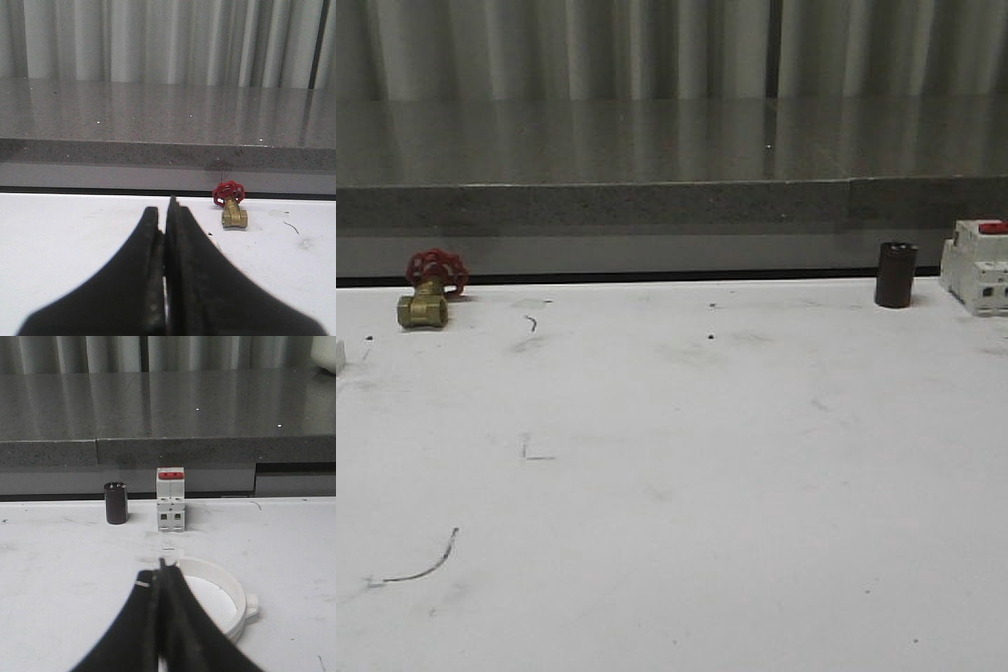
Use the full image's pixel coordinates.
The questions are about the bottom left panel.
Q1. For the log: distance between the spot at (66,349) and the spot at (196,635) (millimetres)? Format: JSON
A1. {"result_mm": 1063}

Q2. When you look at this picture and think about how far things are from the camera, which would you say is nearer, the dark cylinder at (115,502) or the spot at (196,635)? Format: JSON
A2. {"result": "spot at (196,635)"}

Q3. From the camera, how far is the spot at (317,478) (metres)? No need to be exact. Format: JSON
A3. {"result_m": 0.58}

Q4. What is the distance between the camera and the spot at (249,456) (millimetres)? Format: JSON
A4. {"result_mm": 563}

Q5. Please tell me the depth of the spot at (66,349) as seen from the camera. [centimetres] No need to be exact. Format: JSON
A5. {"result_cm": 101}

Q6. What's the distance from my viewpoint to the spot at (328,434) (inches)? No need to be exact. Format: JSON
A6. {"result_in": 22}

